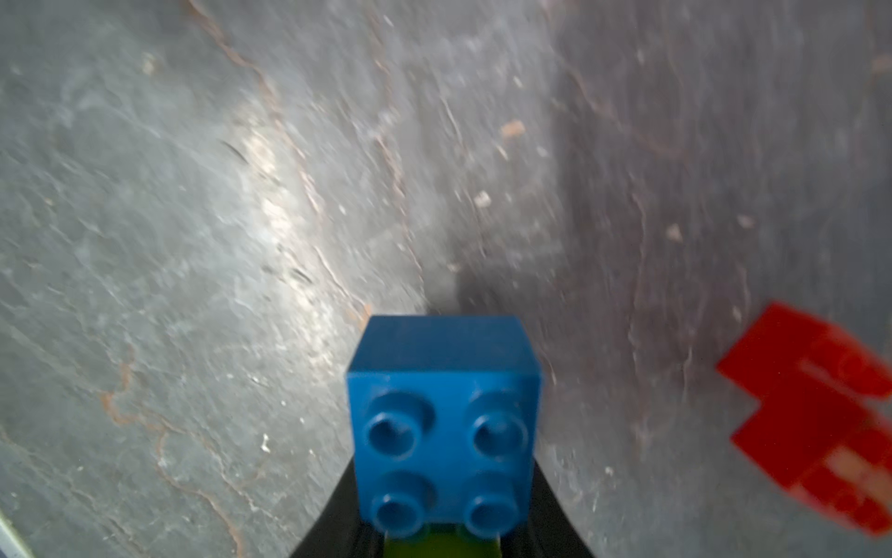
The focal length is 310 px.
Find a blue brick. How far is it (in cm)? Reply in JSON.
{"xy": [444, 376], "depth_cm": 5.6}
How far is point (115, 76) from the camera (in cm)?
8.8
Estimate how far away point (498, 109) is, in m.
0.094
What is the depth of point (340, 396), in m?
0.120
